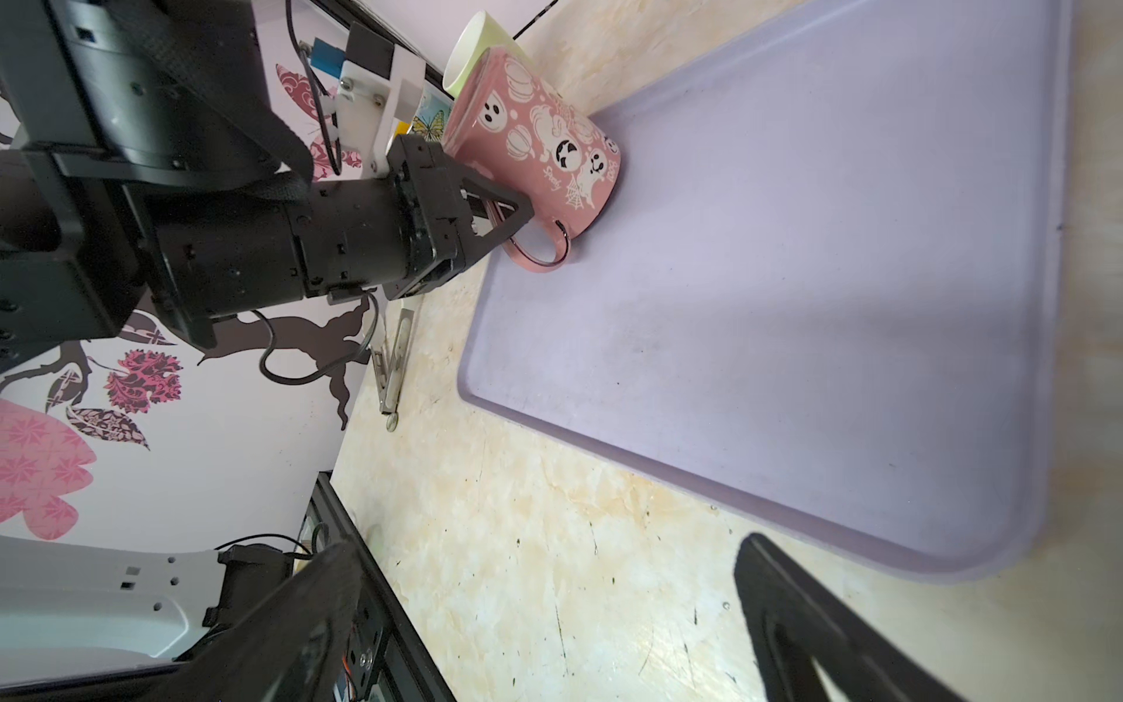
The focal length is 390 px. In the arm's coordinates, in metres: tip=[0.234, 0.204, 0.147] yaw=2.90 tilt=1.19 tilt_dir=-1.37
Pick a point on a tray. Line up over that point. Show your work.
Tray: pixel (850, 305)
Where the gripper would land: (773, 575)
Gap right in the image ≈ 0.065 m
Gap up in the image ≈ 0.100 m
Image right, in the arm's axes = (cos(yaw), sin(yaw)) = (cos(2.90), sin(2.90)) = (-0.971, 0.239)
Image up, in the arm's axes = (-sin(yaw), cos(yaw)) = (-0.239, -0.971)
Move = gap right × image right + gap up × image up = 0.065 × (-0.971, 0.239) + 0.100 × (-0.239, -0.971) = (-0.087, -0.082) m
Goal = tip + move = (0.234, 0.204) + (-0.087, -0.082) = (0.147, 0.122) m
Length of the move = √((-0.087)² + (-0.082)²) = 0.120 m
Lined up before moving (within 0.02 m)? 0.120 ≥ 0.02, so no
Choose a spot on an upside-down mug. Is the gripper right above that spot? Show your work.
Upside-down mug: pixel (540, 142)
Where the gripper would land: (773, 575)
Gap right in the image ≈ -0.054 m
Gap up in the image ≈ 0.248 m
Image right, in the arm's axes = (cos(yaw), sin(yaw)) = (cos(2.90), sin(2.90)) = (-0.971, 0.239)
Image up, in the arm's axes = (-sin(yaw), cos(yaw)) = (-0.239, -0.971)
Move = gap right × image right + gap up × image up = -0.054 × (-0.971, 0.239) + 0.248 × (-0.239, -0.971) = (-0.007, -0.254) m
Goal = tip + move = (0.234, 0.204) + (-0.007, -0.254) = (0.227, -0.050) m
Length of the move = √((-0.007)² + (-0.254)²) = 0.254 m
Lined up (within 0.02 m)? 0.254 ≥ 0.02, so no
